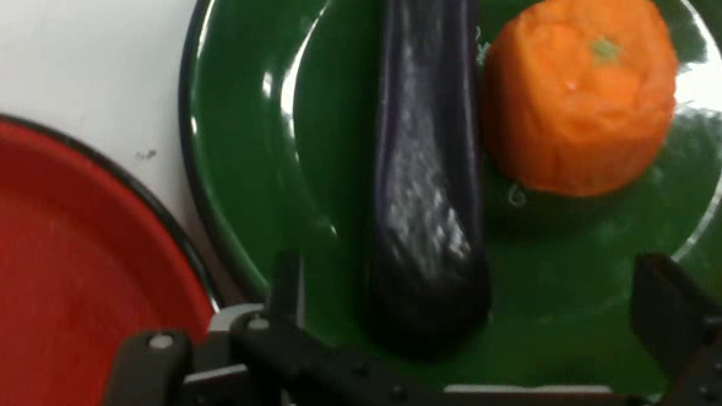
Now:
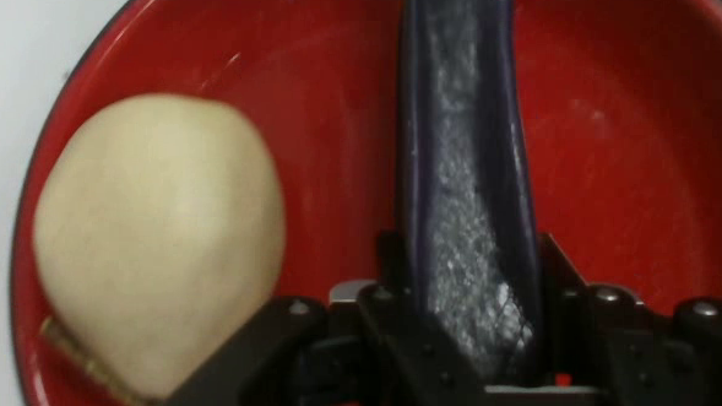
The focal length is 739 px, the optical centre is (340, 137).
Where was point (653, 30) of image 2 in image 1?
[140, 258]
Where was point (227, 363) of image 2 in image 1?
on the gripper
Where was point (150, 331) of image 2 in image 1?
out of view
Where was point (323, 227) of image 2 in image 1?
out of view
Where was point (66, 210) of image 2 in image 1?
out of view
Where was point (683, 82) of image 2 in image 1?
[171, 305]
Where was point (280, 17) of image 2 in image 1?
out of view
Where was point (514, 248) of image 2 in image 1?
moved
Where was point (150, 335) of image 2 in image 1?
out of view
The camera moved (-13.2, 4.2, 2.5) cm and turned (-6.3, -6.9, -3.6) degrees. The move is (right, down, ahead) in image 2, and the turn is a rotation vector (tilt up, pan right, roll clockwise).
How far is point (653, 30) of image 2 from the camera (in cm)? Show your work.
Match in image 1: (140, 258)
Lens distortion: small
Corrected for the turn = (140, 258) rotated by (6.3, 6.9, 3.6) degrees = (230, 164)
Shift in x = 230 - 653 = -423 px
Pixels from centre = 230 - 340 = -110 px
Depth = (focal length * move right - pixels from centre * move ahead) / shift = (739 * (-13.2) - (-110) * 2.5) / (-423) = (-9754.8 - (-275)) / (-423) = -9479.8 / (-423) = 22.4 cm
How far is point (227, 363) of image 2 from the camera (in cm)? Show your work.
Match in image 1: it moves with the camera, so can't triangulate
Depth by eye: about 11.5 cm
